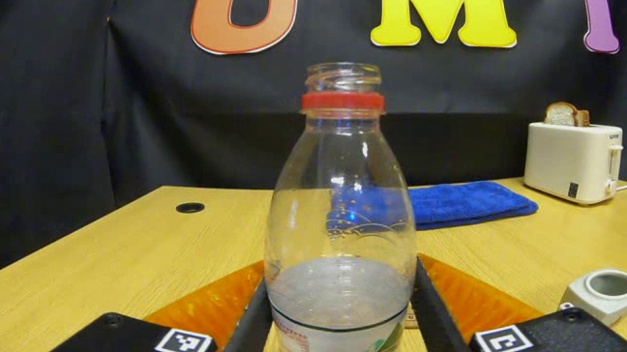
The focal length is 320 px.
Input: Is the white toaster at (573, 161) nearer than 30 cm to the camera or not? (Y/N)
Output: N.
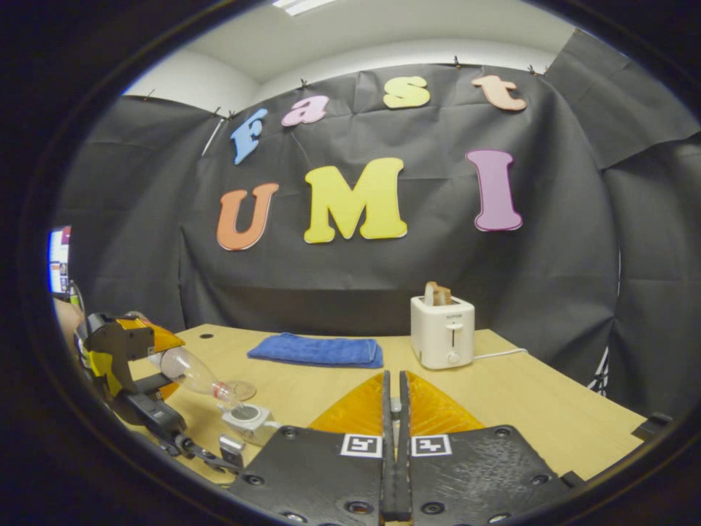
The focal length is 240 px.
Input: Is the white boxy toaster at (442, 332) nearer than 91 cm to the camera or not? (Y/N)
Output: Y.
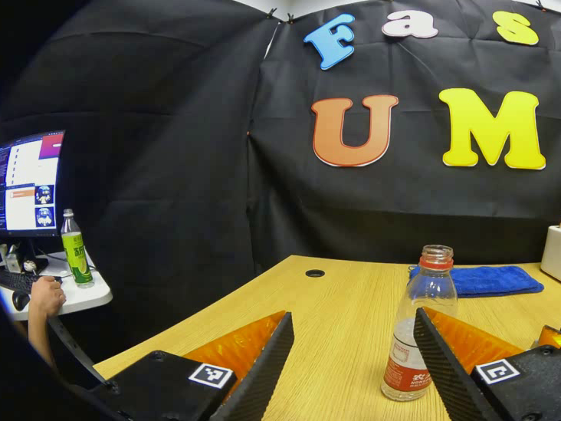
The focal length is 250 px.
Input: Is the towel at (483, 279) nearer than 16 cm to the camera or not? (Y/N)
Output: N.
